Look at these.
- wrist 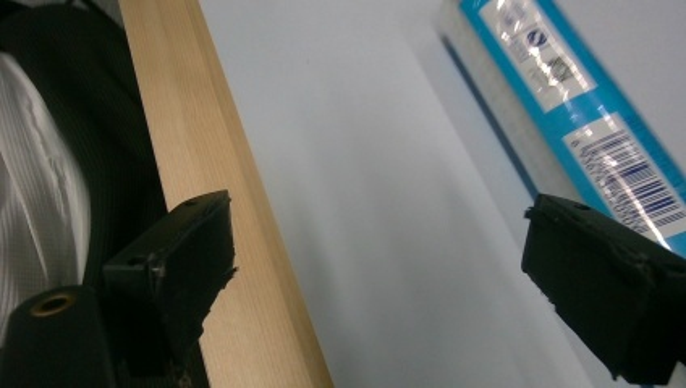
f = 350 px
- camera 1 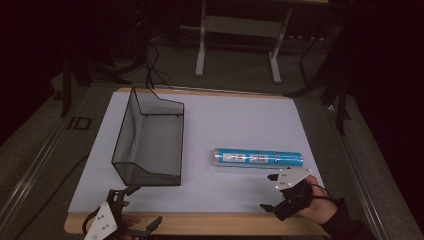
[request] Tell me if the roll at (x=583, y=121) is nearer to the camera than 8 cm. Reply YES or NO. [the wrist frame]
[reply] NO
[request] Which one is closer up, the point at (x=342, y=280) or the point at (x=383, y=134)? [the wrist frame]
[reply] Between the point at (x=342, y=280) and the point at (x=383, y=134), the one that comes first in depth is the point at (x=342, y=280).
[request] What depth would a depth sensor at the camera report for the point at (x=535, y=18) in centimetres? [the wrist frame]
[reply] The distance from the camera to the point at (x=535, y=18) is 18.8 cm.
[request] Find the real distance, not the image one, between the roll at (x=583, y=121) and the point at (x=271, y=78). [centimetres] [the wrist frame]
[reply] From the roll at (x=583, y=121) to the point at (x=271, y=78) it is 17.8 cm.
